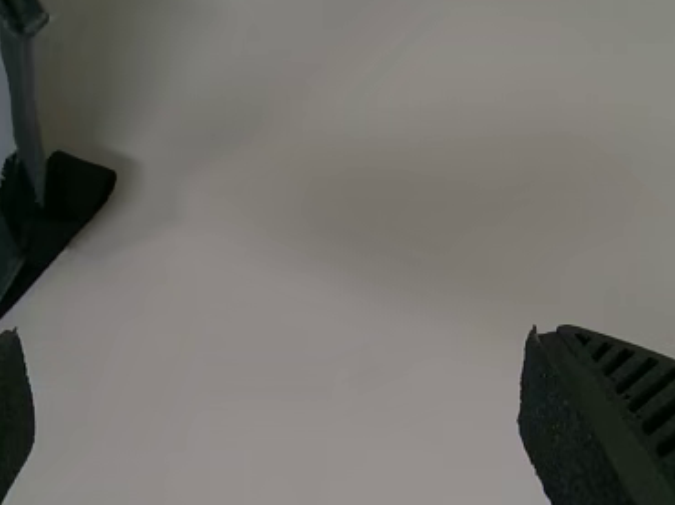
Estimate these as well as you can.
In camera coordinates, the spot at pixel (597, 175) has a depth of 26 cm.
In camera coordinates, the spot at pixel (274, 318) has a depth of 27 cm.
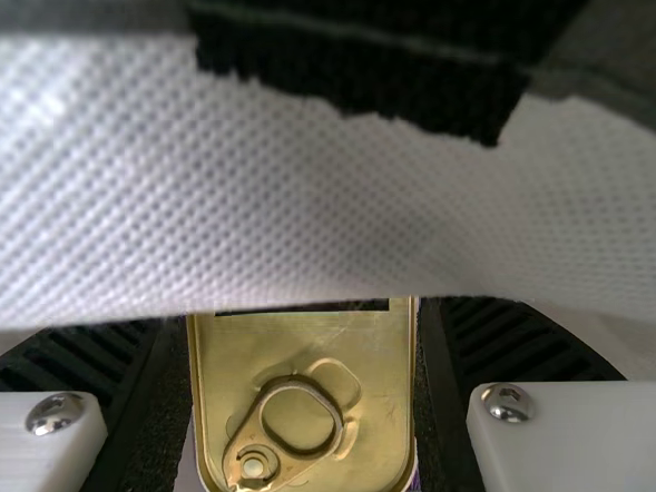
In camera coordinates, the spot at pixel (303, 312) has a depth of 10 cm.
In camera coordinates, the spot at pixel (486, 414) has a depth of 6 cm.
